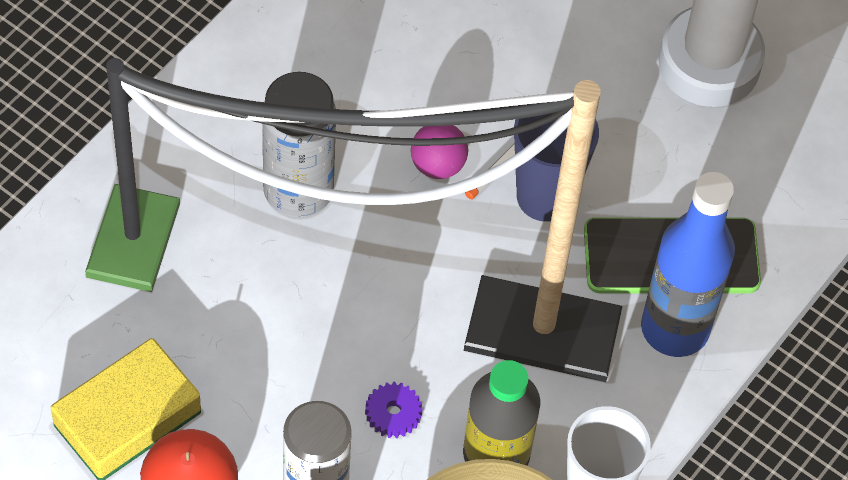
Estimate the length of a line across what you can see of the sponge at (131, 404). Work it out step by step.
Physical size ≈ 10.8 cm
Edge pixels: (71, 447), (180, 371)
Size in the image = √((180 − 71)² + (447 − 371)²) = 133 px
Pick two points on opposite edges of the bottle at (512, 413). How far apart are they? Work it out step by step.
Physical size ≈ 5.4 cm
Edge pixels: (469, 408), (537, 417)
Size in the image = √((537 − 469)² + (417 − 408)²) = 69 px
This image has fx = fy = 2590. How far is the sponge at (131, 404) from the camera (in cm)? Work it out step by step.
Depth = focal length × physical size / size in the image = 2590 × 10.8 / 133 = 210.3 cm
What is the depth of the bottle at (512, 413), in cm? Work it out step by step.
Depth = focal length × physical size / size in the image = 2590 × 5.4 / 69 = 202.7 cm
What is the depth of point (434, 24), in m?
2.36
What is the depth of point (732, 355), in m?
2.20
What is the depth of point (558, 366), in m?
2.18
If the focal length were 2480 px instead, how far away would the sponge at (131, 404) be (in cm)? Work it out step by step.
Depth = focal length × physical size / size in the image = 2480 × 10.8 / 133 = 201.4 cm
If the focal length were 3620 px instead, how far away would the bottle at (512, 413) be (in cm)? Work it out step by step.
Depth = focal length × physical size / size in the image = 3620 × 5.4 / 69 = 283.3 cm
